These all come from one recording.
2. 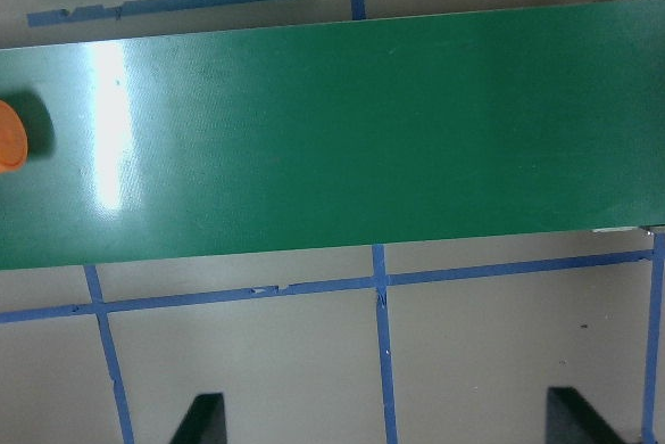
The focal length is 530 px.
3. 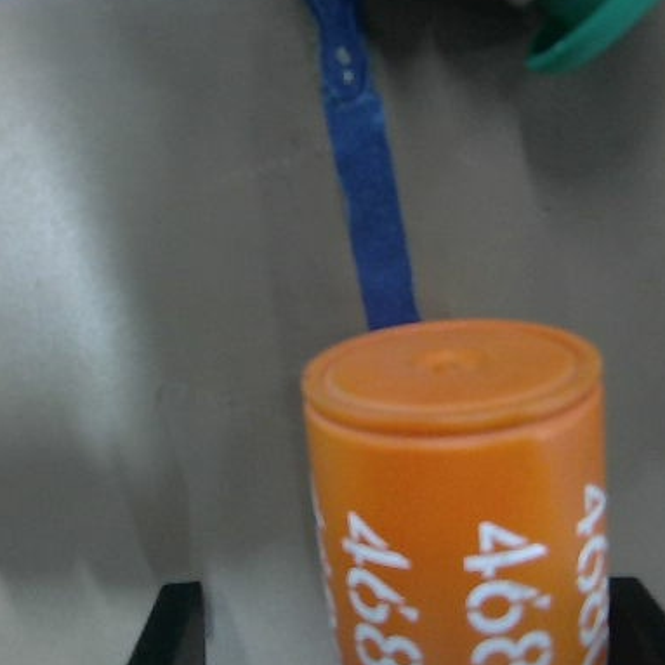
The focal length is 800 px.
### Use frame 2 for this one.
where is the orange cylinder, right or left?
Left

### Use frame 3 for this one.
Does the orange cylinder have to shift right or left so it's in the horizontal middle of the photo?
Left

